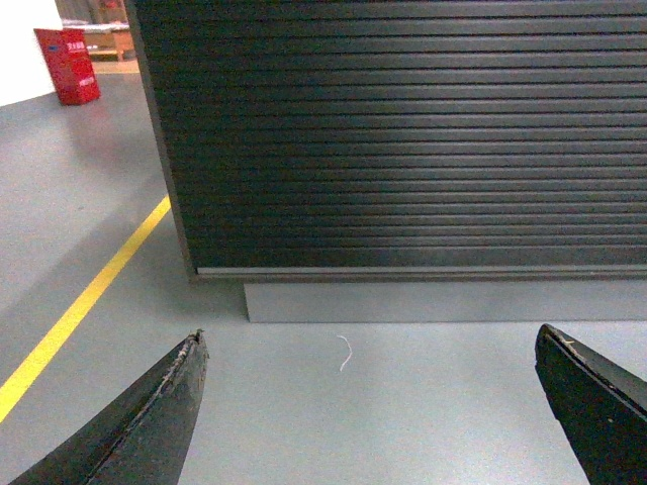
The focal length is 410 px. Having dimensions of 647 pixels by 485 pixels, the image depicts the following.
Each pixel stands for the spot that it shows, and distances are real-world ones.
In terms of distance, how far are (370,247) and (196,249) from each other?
338 millimetres

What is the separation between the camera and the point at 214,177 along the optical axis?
71.1 centimetres

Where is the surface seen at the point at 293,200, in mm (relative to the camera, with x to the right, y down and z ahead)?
(-72, -89, 729)

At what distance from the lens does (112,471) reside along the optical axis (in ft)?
0.215

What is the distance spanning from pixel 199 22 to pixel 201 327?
0.612 metres

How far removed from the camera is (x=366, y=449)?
672mm

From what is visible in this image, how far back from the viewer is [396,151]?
68.3cm

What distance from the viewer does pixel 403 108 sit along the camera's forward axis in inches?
25.56

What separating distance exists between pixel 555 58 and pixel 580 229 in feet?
1.045

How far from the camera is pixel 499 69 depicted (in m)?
0.622

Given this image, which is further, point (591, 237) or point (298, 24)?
point (591, 237)

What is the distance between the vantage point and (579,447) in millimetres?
86

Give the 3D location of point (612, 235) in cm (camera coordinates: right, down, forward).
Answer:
(52.6, -2.6, 76.1)

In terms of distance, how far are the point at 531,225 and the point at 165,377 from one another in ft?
2.575

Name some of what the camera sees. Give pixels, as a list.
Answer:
- red box [70,66]

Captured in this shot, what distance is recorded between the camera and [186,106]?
65.3 centimetres

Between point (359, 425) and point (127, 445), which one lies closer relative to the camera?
point (127, 445)

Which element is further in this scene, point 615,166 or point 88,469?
point 615,166
